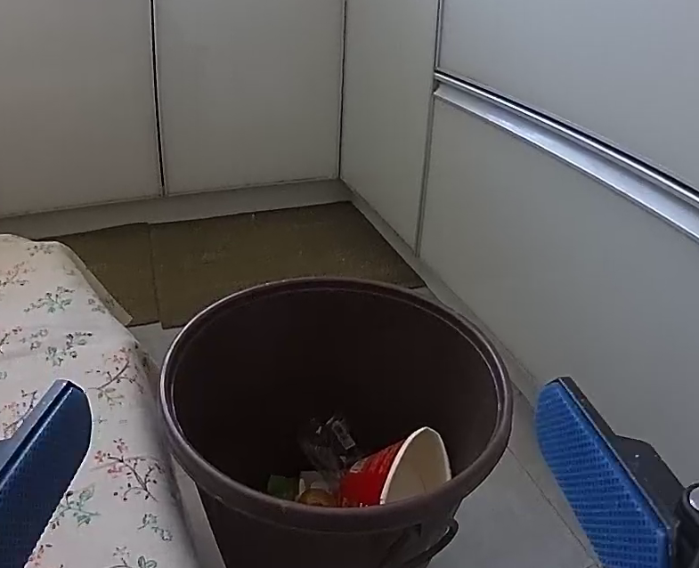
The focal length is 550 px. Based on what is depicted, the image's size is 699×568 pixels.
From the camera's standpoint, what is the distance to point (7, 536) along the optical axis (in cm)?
6.9

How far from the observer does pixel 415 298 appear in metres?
0.477

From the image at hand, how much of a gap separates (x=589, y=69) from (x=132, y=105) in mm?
853

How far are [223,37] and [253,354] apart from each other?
76.2cm

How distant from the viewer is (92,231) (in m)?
1.118

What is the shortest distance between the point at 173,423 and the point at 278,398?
0.202 metres

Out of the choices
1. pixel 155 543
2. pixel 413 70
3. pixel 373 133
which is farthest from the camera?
pixel 373 133

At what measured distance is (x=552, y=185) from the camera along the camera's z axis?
0.589m

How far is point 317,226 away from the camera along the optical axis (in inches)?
47.83

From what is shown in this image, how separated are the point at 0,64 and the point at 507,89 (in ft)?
2.979

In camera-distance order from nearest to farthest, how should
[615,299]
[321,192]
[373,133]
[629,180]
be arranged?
[629,180], [615,299], [373,133], [321,192]

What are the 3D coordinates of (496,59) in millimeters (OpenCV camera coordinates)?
(190, -281, 639)

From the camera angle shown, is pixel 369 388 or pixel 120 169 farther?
pixel 120 169

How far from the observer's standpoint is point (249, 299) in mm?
470

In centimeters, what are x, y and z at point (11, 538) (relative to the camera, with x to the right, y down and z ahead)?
(-5.4, 4.3, 7.0)

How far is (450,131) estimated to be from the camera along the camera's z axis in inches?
30.70

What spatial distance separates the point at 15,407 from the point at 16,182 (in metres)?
0.805

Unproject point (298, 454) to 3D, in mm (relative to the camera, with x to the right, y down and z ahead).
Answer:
(-53, 186, 579)

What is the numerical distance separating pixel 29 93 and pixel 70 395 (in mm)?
1051

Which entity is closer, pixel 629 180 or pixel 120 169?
pixel 629 180

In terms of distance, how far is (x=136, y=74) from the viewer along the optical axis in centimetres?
96.3

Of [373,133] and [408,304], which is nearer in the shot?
[408,304]

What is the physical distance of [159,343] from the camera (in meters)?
0.844
